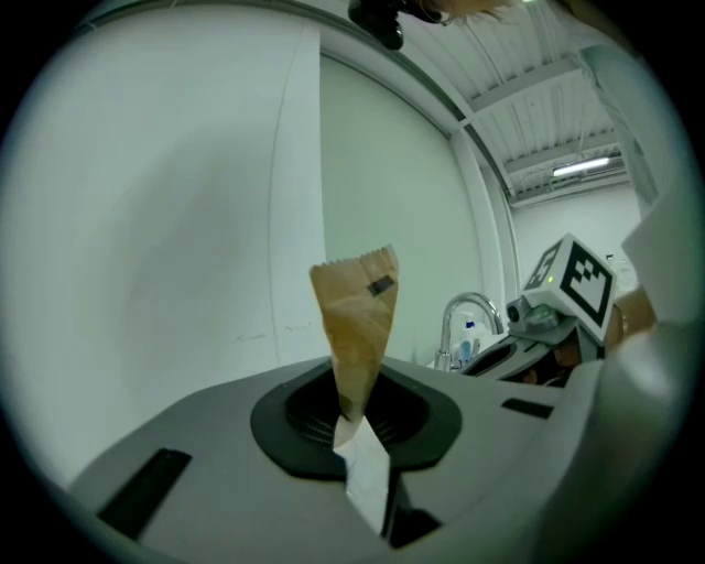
Please tell me the depth of the point at <270, 306> as seen from the camera. Report lengths in millimetres.
Answer:
230 millimeters.
Which has the larger distance to the camera, the point at <206, 224> or the point at <437, 245>?
Answer:
The point at <437, 245>.
does the camera sit more than 120 millimeters from the point at <216, 208>
Answer:
Yes.
Okay, the point at <455, 149> versus the point at <231, 184>: which one's closer to the camera?
Answer:
The point at <231, 184>.
